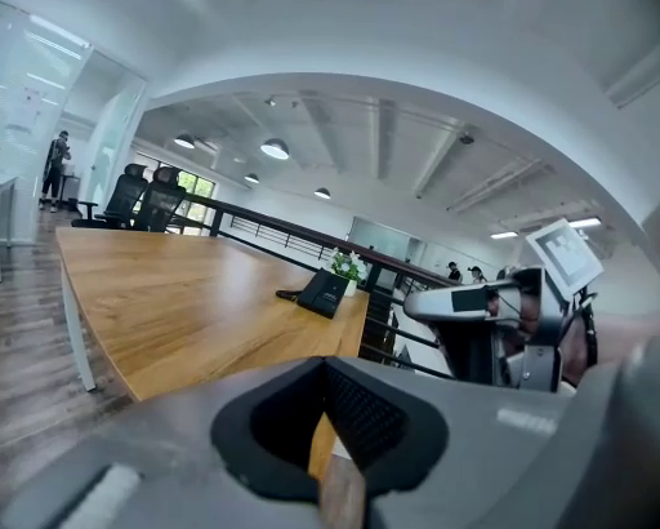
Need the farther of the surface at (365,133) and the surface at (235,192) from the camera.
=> the surface at (235,192)
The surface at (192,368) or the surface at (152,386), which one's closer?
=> the surface at (152,386)
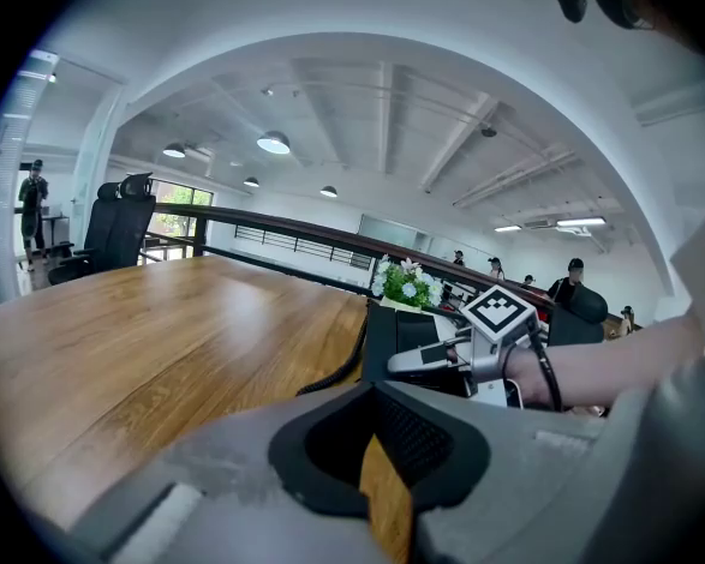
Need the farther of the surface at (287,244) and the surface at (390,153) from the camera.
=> the surface at (287,244)
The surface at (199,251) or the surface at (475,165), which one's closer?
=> the surface at (199,251)
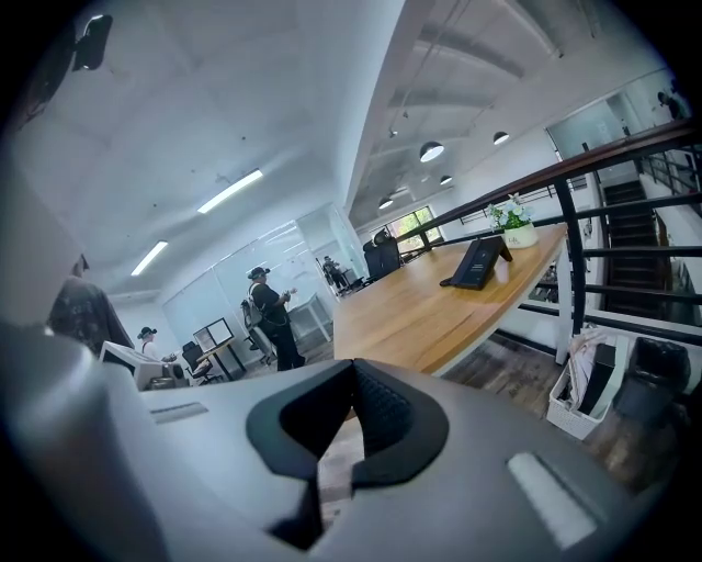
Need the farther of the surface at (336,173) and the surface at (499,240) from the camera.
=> the surface at (336,173)
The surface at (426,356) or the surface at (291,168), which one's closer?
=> the surface at (426,356)
